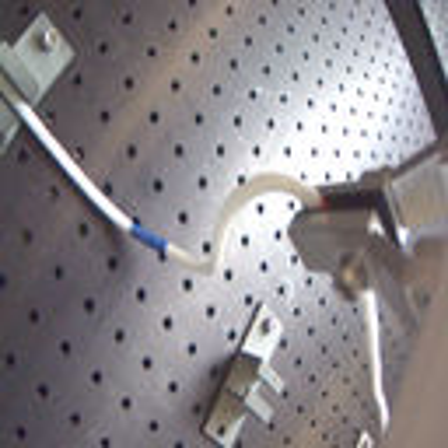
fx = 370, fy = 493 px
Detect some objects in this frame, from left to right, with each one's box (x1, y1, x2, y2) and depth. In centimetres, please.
1. metal bracket: [0, 14, 74, 154], 19.1 cm
2. white cable: [0, 77, 133, 231], 17.8 cm
3. metal bracket: [203, 304, 284, 448], 25.2 cm

